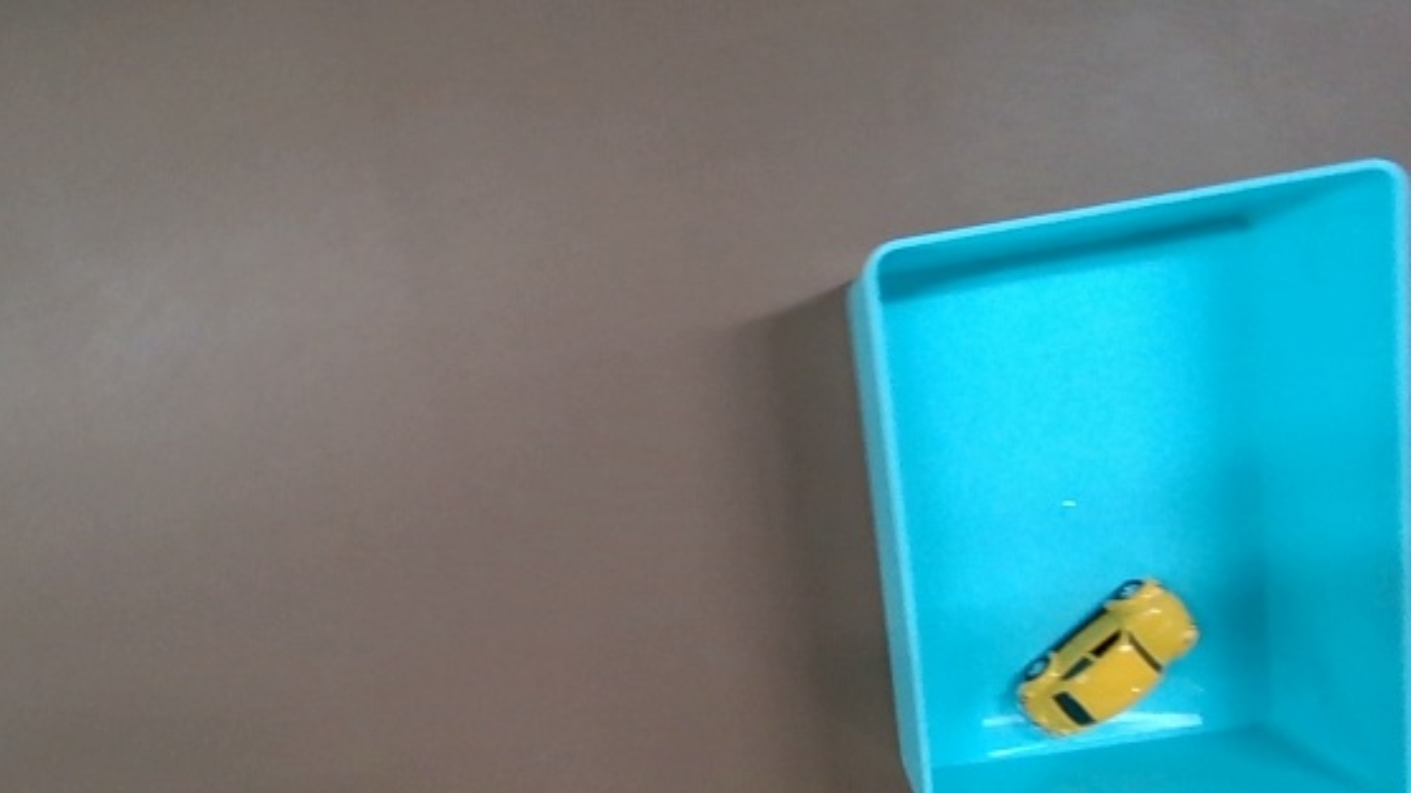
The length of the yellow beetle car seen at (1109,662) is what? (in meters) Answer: 0.106
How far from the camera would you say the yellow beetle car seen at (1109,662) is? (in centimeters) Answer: 54.9
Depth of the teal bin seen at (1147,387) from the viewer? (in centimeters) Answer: 55.5
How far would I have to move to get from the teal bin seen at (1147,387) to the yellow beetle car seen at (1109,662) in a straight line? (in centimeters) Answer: 15.7
